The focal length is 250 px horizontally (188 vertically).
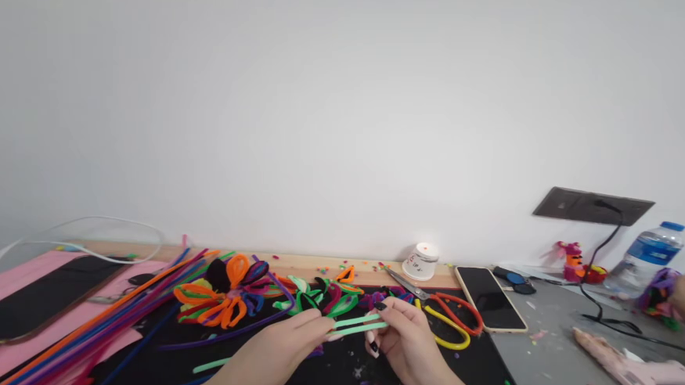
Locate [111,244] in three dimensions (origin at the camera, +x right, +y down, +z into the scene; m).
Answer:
(-0.369, 0.115, 0.487)

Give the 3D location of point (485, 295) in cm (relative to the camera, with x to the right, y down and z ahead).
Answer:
(39.6, 38.3, 62.5)

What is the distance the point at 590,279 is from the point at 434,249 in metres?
0.401

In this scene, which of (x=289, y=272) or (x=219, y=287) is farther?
(x=289, y=272)

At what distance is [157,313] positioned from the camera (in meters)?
0.381

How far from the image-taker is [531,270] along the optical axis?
50.4 centimetres

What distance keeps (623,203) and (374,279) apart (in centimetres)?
53.8

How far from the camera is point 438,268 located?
1.707 ft

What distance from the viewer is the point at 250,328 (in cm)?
35.6

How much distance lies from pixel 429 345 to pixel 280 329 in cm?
16.2

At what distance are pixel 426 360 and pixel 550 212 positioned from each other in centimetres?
41.8

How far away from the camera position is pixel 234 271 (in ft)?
1.393

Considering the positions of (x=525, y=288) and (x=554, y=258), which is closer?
(x=525, y=288)

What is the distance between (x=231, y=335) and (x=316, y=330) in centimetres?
14.8

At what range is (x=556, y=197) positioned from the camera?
412 mm

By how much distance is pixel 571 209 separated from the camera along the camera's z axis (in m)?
0.429

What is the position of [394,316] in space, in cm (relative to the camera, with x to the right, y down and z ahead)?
(6.3, 19.3, 28.3)

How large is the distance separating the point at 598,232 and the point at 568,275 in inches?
7.22

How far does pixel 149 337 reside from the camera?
0.352 m

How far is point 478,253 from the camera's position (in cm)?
56.0
